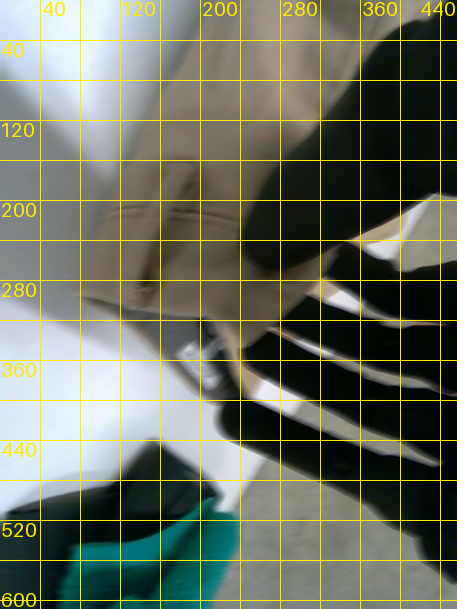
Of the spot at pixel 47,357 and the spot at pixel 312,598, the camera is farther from the spot at pixel 312,598.
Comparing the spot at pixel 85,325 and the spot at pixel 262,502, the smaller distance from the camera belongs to the spot at pixel 85,325.
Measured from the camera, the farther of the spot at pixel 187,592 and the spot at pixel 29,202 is the spot at pixel 187,592.
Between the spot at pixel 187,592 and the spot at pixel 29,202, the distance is 10 inches.
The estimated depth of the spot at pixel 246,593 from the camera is 23 inches.
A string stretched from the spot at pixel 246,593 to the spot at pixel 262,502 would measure 5 inches.
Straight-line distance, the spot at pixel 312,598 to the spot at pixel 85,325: 22 inches.
